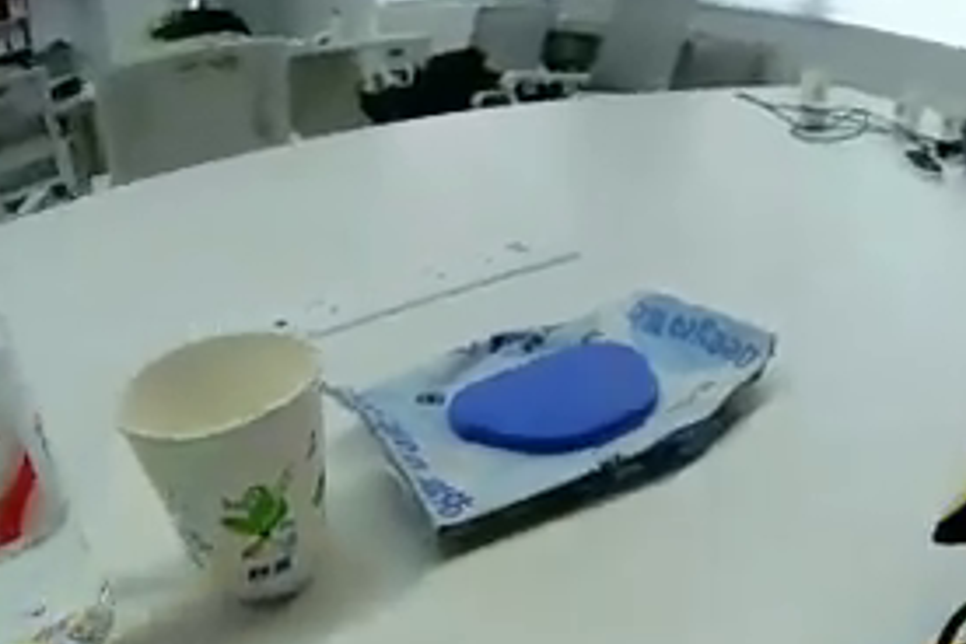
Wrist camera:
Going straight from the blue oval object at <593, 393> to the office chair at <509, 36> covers 280.6 centimetres.
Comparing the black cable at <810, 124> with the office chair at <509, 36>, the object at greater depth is the office chair.
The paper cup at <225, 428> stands 8.1 centimetres high.
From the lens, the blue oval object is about 34.7 centimetres away.
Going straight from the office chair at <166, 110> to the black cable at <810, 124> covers 149.4 centimetres.
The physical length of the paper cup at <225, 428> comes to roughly 9.3 centimetres.
